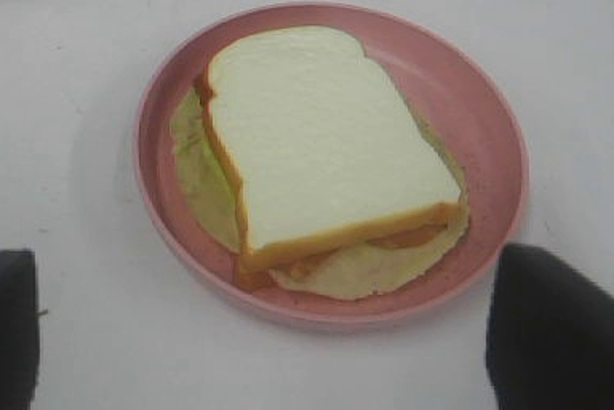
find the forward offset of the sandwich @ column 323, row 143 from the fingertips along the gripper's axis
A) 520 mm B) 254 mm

B)

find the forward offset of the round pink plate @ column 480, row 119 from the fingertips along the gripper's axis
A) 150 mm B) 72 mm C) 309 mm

C)

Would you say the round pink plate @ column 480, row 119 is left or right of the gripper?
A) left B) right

B)

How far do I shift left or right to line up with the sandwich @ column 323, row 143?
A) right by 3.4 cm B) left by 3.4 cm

A)

